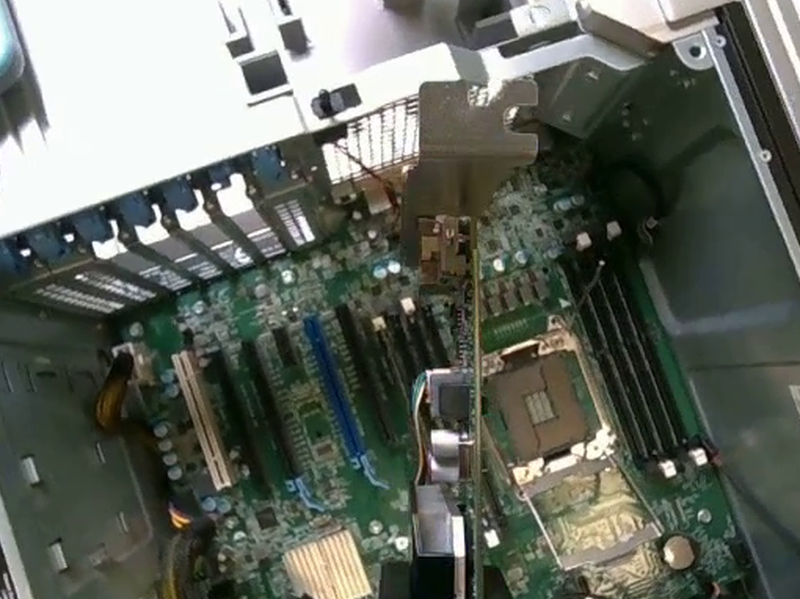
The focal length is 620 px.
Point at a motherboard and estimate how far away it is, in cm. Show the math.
Pixel: (276, 373)
Endpoints: (172, 519), (672, 354)
Size in the image = sqrt((672 - 172)^2 + (519 - 354)^2) = 527 px
True size: about 31.7 cm
Depth = focal length * true size / size in the image = 620 * 31.7 / 527 = 37.3 cm
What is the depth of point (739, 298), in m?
0.296
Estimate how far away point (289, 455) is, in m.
0.374
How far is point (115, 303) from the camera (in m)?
0.360
